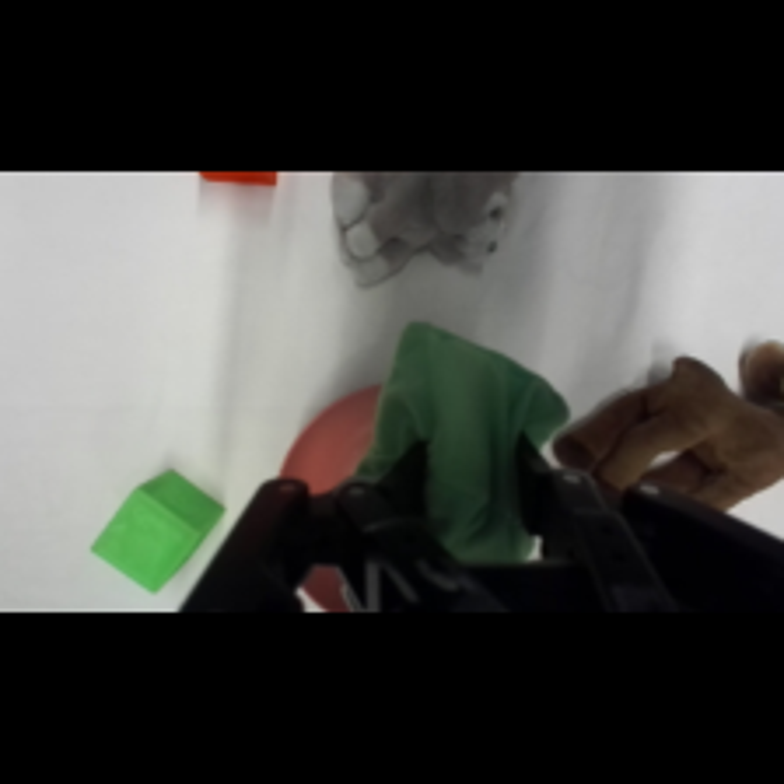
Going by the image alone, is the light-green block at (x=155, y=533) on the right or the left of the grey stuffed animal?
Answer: Left.
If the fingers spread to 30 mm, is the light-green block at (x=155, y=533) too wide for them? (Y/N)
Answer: Y.
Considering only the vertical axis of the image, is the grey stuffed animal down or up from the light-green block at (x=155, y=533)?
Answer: Up.
